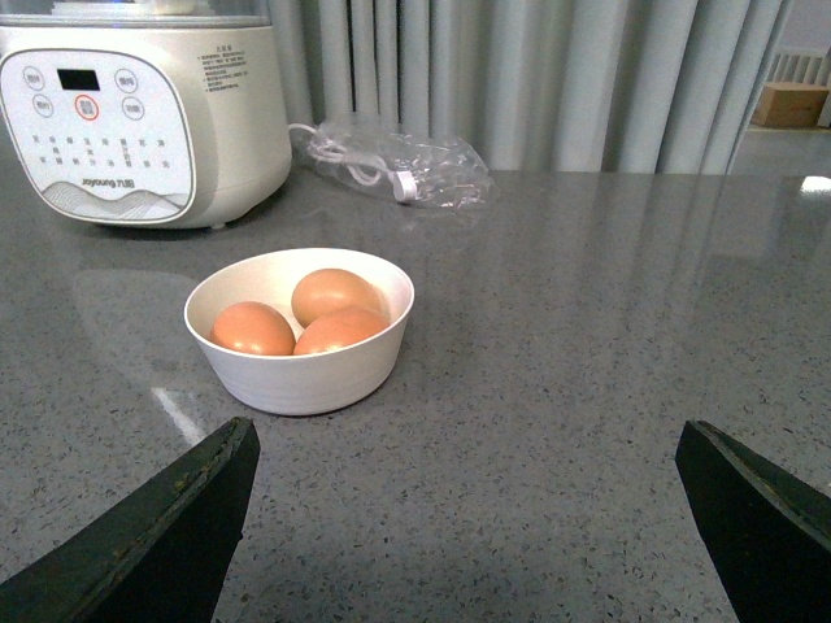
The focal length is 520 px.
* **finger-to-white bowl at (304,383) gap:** 15.0 centimetres.
